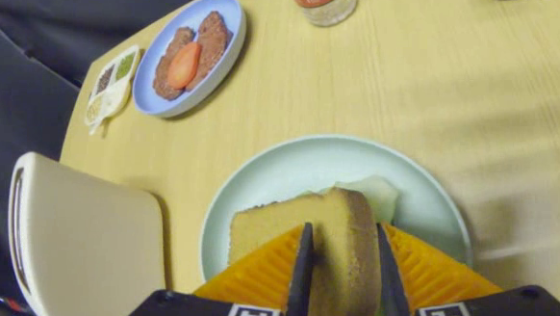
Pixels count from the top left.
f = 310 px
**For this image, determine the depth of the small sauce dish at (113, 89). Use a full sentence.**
The z-distance from the camera to the small sauce dish at (113, 89) is 493 millimeters.

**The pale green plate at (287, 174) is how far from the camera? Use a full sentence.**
The camera sees the pale green plate at (287, 174) at a depth of 250 millimeters.

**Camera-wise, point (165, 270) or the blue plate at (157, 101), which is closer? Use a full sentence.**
Of the blue plate at (157, 101) and point (165, 270), the one nearer the lens is point (165, 270).

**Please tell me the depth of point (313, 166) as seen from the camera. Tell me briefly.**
The camera is separated from point (313, 166) by 240 millimeters.

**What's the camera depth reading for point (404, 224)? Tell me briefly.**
The z-distance from the camera to point (404, 224) is 188 millimeters.

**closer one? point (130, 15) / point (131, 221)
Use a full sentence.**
Comparing how far point (130, 15) and point (131, 221) are from the camera, the nearer is point (131, 221).

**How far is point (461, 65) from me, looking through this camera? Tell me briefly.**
The z-distance from the camera to point (461, 65) is 209 millimeters.

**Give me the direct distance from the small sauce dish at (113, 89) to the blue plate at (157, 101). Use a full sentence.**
The distance from the small sauce dish at (113, 89) to the blue plate at (157, 101) is 171 millimeters.

